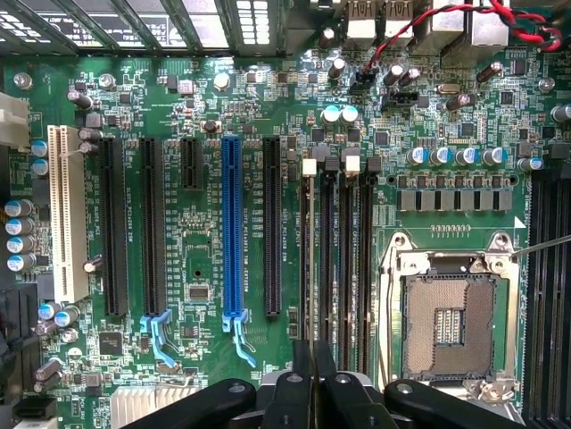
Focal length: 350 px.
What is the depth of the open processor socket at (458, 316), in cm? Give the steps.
Actual size ≈ 7.7 cm
Edge pixels: (379, 316), (516, 317)
Apparent size = √((516 - 379)² + (317 - 316)²) = 137 px
Distance = focal length × actual size / apparent size = 350 × 7.7 / 137 = 19.7 cm
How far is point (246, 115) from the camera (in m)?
0.183
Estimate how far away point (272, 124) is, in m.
0.184
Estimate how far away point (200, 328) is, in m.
0.189
